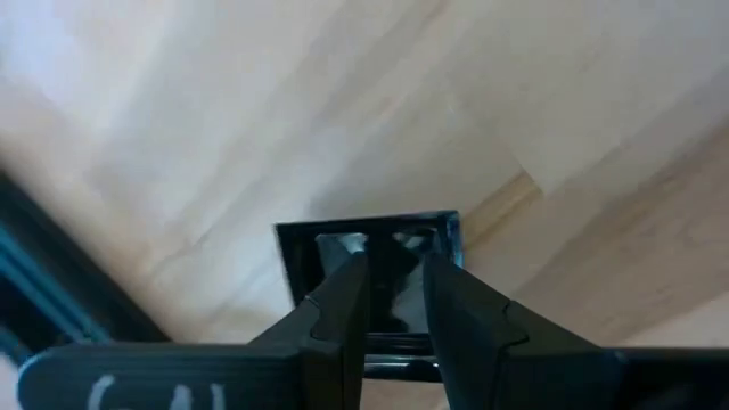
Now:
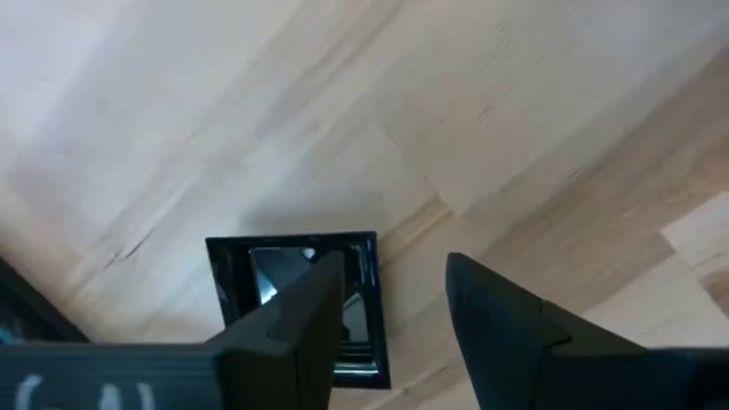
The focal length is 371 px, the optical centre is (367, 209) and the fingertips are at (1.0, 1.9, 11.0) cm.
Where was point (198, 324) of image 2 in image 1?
[266, 314]
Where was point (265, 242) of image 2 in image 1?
[334, 227]
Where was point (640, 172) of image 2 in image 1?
out of view
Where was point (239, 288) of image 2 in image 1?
[311, 274]
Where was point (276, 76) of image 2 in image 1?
[341, 53]
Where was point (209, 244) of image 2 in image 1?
[276, 230]
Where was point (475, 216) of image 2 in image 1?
[569, 192]
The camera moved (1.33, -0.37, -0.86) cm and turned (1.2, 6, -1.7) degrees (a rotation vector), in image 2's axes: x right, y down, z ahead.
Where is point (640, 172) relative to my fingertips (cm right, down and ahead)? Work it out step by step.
Same point in image 1: out of view, so can't triangulate
Estimated depth ~ 12.0 cm
Right of the camera ~ 9.0 cm
Down from the camera ~ -1.2 cm
Offset = (right, down, depth) - fingertips = (9.0, -1.2, 12.0) - (1.0, 1.9, 11.0) = (8.0, -3.1, 1.0) cm
Between the fingers? no
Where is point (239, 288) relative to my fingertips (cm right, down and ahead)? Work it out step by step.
Same point in image 1: (311, 274)
Lens distortion: small
Corrected for the turn = (311, 274) rotated by (-1.2, -6, 1.7) degrees = (268, 281)
Disparity in x = 268 - 239 = 29 px
Pixels from centre = 268 - 367 = -99 px
Depth = (focal length * move right - pixels from centre * move ahead) / disparity = (371 * 1.33 - (-99) * (-0.86)) / 29 = (493.43 - 85.14) / 29 = 408.29 / 29 = 14.1 cm
Right of the camera = (x - centre x) * depth / focal length = (239 - 367) * 14.1 / 371 = -4.9 cm
Down from the camera = (y - centre y) * depth / focal length = (288 - 209) * 14.1 / 371 = 3.0 cm
Offset = (right, down, depth) - fingertips = (-4.9, 3.0, 14.1) - (1.0, 1.9, 11.0) = (-5.9, 1.1, 3.1) cm
Between the fingers? no
